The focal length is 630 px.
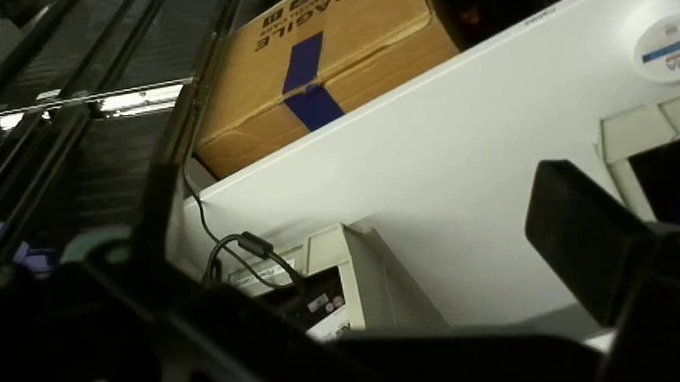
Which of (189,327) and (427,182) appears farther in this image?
(427,182)

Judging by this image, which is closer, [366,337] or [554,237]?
[366,337]

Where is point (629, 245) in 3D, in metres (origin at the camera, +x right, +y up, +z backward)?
(0.057, -0.011, -0.135)

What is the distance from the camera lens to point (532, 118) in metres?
0.616

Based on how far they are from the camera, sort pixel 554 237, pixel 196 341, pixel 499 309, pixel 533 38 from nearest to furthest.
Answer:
pixel 196 341 < pixel 554 237 < pixel 533 38 < pixel 499 309

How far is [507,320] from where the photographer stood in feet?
2.563

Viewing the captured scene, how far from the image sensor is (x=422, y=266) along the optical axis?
29.24 inches

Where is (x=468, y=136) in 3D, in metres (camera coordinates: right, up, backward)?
(0.123, 0.054, -0.635)

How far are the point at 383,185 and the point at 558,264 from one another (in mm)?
524

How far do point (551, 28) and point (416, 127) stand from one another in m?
0.151

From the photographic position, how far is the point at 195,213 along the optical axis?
72.2cm

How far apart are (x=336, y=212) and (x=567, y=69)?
27.3 centimetres

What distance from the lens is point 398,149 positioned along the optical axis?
65.3 cm

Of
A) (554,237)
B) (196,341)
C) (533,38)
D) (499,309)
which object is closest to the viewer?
(196,341)

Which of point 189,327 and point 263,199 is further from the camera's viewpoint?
point 263,199

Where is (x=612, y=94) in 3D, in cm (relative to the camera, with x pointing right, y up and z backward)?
(23.7, 8.6, -58.9)

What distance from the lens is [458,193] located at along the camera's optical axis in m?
0.680

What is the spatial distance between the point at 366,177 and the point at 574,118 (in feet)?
0.669

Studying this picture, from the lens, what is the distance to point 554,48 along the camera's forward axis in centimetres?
56.5

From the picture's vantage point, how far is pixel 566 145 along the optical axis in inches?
24.77

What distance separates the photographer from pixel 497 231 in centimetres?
70.3

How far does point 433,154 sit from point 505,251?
5.73 inches
